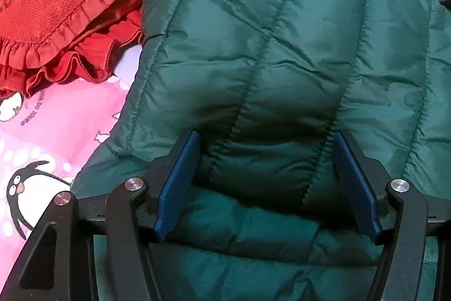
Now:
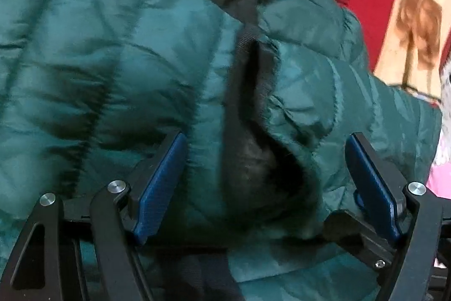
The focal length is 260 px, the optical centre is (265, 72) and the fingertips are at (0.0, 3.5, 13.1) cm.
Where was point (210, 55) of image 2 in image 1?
out of view
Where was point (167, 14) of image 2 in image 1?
[443, 33]
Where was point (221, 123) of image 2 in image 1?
out of view
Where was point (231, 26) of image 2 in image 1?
out of view
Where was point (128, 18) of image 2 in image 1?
[425, 36]
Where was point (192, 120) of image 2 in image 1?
out of view
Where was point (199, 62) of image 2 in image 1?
out of view
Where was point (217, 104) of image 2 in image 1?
out of view
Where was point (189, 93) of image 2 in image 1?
out of view
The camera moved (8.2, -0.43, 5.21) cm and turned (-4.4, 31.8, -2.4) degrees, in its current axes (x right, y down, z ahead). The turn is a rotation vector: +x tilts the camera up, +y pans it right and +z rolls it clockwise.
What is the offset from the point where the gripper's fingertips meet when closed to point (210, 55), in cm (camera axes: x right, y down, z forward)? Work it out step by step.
Match in image 1: out of view, so can't triangulate
Depth by eye ≈ 14.6 cm
Right of the camera = (x − centre x) × depth / focal length = (210 − 265) × 14.6 / 260 = -3.1 cm
Down from the camera = (y − centre y) × depth / focal length = (55 − 72) × 14.6 / 260 = -1.0 cm
From the fingertips = (right, down, depth) − fingertips = (-3.1, -1.0, 14.6) − (0.0, 3.5, 13.1) = (-3.1, -4.5, 1.5) cm
Would the fingertips close on that exact spot? no
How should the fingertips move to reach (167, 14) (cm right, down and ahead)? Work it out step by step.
Match in image 1: (443, 33)
Lens distortion: too large to triangulate
Depth by eye ≈ 13.2 cm
Right of the camera ≈ -5.4 cm
Down from the camera ≈ -3.1 cm
From the fingertips = (right, down, depth) − fingertips = (-5.4, -3.1, 13.2) − (0.0, 3.5, 13.1) = (-5.4, -6.6, 0.1) cm
Would the fingertips close on that exact spot? no
